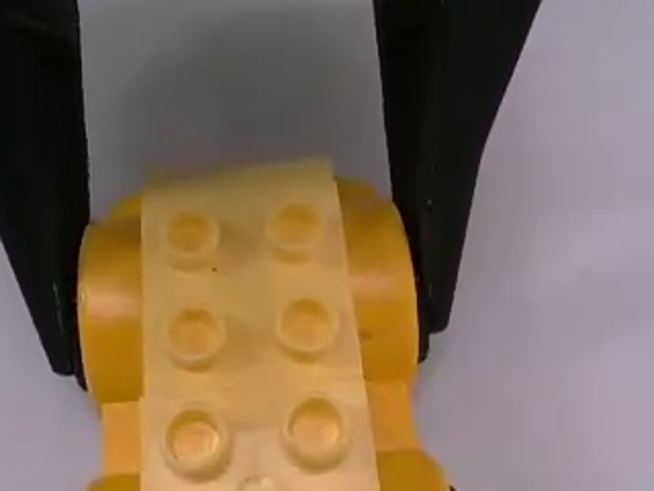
### Less than 5 centimetres from the camera: is that where the pale blocks at column 258, row 432 is? Answer yes or no.
No.

### please estimate depth for point column 511, row 352
Measure in centimetres. Tell me briefly.
Point column 511, row 352 sits 15.8 centimetres from the camera.

### Between point column 440, row 402 and point column 417, row 70, which is nearer the lens? Answer in a sentence.
Of point column 417, row 70 and point column 440, row 402, the lower depth value goes to point column 417, row 70.

### From the viewpoint of this shot, is point column 319, row 244 under 9.6 centimetres away? Answer yes or no.
No.

### the depth at point column 460, row 158, in centimetres? Answer in a sentence.
The distance between the lens and point column 460, row 158 is 12.7 centimetres.

### Identify whichever of point column 548, row 150 and point column 68, row 350 lies farther from the camera. Answer in a sentence.
Of the two, point column 548, row 150 and point column 68, row 350, the farther is point column 548, row 150.

